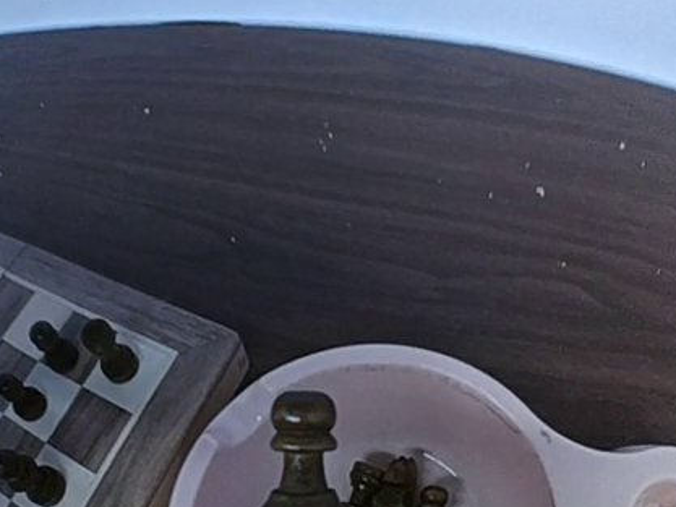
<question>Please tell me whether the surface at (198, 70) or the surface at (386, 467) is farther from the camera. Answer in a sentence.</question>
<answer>Of the surface at (198, 70) and the surface at (386, 467), the one with the larger depth is the surface at (198, 70).</answer>
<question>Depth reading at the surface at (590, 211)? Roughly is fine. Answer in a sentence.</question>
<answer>The image puts the surface at (590, 211) at a depth of 12 in.</answer>
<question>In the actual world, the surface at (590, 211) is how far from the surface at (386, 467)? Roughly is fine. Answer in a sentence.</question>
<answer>The straight-line distance between the surface at (590, 211) and the surface at (386, 467) is 8 in.</answer>
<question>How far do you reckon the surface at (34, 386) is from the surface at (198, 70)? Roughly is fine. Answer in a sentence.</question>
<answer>The surface at (34, 386) and the surface at (198, 70) sit about 11 in from each other.</answer>
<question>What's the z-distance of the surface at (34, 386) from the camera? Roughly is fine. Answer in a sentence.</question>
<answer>Along the camera's viewing axis, the surface at (34, 386) is 9 in out.</answer>
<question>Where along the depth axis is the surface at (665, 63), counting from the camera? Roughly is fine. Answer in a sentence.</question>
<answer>Measured from the camera, the surface at (665, 63) is 16 in away.</answer>
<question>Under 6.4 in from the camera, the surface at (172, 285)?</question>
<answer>Nope</answer>
